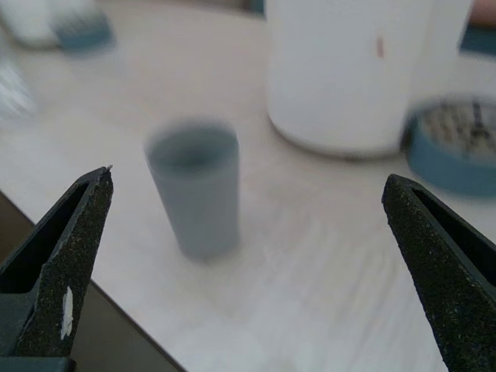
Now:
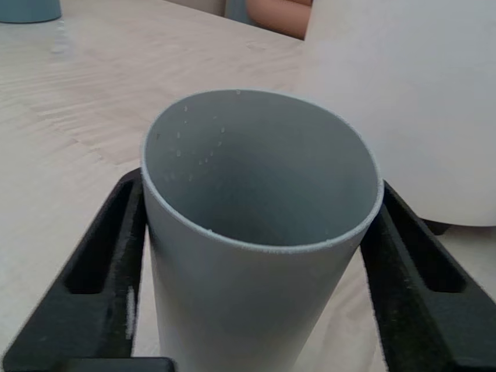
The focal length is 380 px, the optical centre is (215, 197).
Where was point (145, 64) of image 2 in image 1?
[180, 71]
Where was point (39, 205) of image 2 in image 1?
[128, 171]
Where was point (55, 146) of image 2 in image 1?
[130, 138]
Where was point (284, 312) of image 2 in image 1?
[223, 187]
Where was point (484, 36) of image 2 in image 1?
[342, 53]
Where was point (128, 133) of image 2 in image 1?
[172, 124]
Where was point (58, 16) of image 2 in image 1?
[115, 41]
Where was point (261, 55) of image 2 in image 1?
[265, 48]
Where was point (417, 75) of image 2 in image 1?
[318, 74]
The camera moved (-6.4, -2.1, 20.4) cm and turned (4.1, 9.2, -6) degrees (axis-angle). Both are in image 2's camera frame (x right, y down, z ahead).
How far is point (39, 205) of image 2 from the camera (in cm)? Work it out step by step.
Same point in image 1: (128, 171)
Lens distortion: small
Corrected for the turn = (128, 171) rotated by (-4.1, -9.2, 6) degrees = (63, 185)
Parallax in x = 63 - 39 = 24 px
Pixels from centre = 63 - 215 = -152 px
Depth = (focal length * move right - pixels from centre * move ahead) / parallax = (380 * (-6.4) - (-152) * 20.4) / 24 = (-2432 - (-3100.8)) / 24 = 668.8 / 24 = 27.9 cm
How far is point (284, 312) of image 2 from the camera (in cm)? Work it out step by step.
Same point in image 1: (223, 187)
Lens distortion: small
Corrected for the turn = (223, 187) rotated by (-4.1, -9.2, 6) degrees = (161, 212)
Parallax in x = 161 - 284 = -123 px
Pixels from centre = 161 - 215 = -54 px
Depth = (focal length * move right - pixels from centre * move ahead) / parallax = (380 * (-6.4) - (-54) * 20.4) / (-123) = (-2432 - (-1101.6)) / (-123) = -1330.4 / (-123) = 10.8 cm
